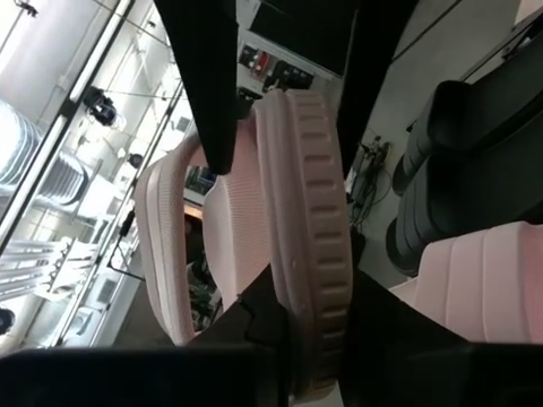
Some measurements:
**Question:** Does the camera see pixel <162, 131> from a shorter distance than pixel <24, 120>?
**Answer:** No

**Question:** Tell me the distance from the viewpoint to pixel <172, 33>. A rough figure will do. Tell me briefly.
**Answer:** The z-distance from the camera to pixel <172, 33> is 0.1 meters.

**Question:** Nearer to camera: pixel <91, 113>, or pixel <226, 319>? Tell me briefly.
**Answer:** Comparing pixel <91, 113> with pixel <226, 319>, the nearer to the camera is pixel <226, 319>.

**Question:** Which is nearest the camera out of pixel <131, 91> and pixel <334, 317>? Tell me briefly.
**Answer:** Weighing pixel <131, 91> against pixel <334, 317> for camera distance, the nearer is pixel <334, 317>.

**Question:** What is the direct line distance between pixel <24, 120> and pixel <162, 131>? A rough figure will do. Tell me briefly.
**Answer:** The direct distance between pixel <24, 120> and pixel <162, 131> works out to 2.4 meters.

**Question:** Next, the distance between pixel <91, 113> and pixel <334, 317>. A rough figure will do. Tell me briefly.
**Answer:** Straight-line distance, pixel <91, 113> to pixel <334, 317>: 5.0 meters.

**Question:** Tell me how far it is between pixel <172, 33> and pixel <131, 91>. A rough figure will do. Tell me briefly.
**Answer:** Pixel <131, 91> lies at a distance from pixel <172, 33> of about 5.2 meters.

